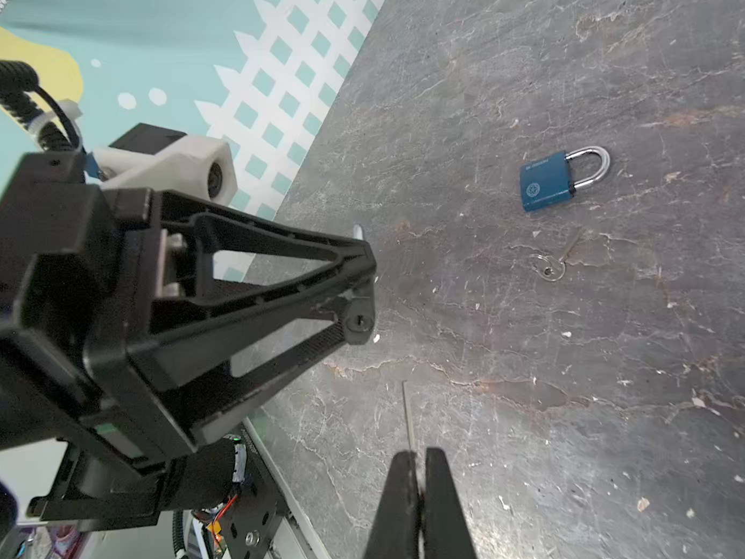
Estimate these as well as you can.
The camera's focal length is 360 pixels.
The physical width of the small blue padlock at (x=550, y=186) comes out to 0.03 m.
The small blue padlock at (x=550, y=186) appears at a camera distance of 0.26 m.
